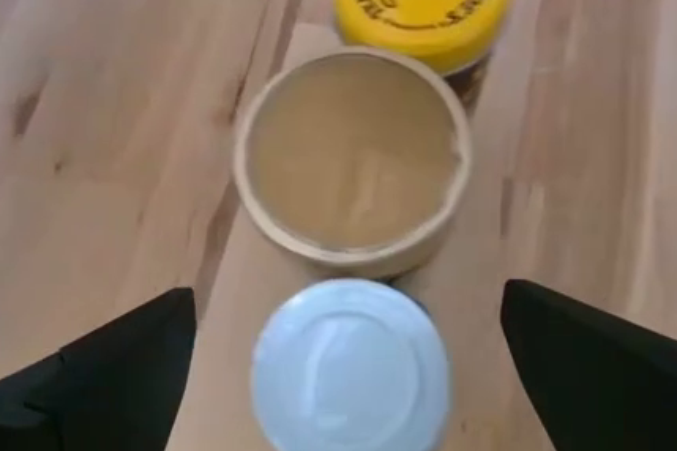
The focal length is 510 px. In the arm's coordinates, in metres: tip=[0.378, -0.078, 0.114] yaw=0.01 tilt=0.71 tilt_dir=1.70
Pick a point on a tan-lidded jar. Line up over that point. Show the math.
Tan-lidded jar: at (352, 139)
Spot straight below the gripper: (347, 317)
Error right in the image ~ 0.003 m
Error up in the image ~ 0.044 m
Image right, in the arm's axes = (cos(yaw), sin(yaw)) = (cos(0.01), sin(0.01)) = (1.000, 0.010)
Image up, in the arm's axes = (-sin(yaw), cos(yaw)) = (-0.010, 1.000)
Move = error right * image right + error up * image up = 0.003 * (1.000, 0.010) + 0.044 * (-0.010, 1.000) = (0.003, 0.044) m
Target = tip + move = (0.378, -0.078) + (0.003, 0.044) = (0.381, -0.034) m
Length of the move = sqrt(0.003**2 + 0.044**2) = 0.044 m
Lined up already (within 0.02 m)? 0.044 >= 0.02, so no
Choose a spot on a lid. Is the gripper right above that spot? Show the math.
Lid: at (349, 355)
Spot straight below the gripper: (347, 317)
Error right in the image ~ 0.001 m
Error up in the image ~ -0.009 m
Image right, in the arm's axes = (cos(yaw), sin(yaw)) = (cos(0.01), sin(0.01)) = (1.000, 0.010)
Image up, in the arm's axes = (-sin(yaw), cos(yaw)) = (-0.010, 1.000)
Move = error right * image right + error up * image up = 0.001 * (1.000, 0.010) + (-0.009) * (-0.010, 1.000) = (0.001, -0.009) m
Target = tip + move = (0.378, -0.078) + (0.001, -0.009) = (0.379, -0.087) m
Length of the move = sqrt(0.001**2 + (-0.009)**2) = 0.009 m
Lined up (within 0.02 m)? 0.009 < 0.02, so yes
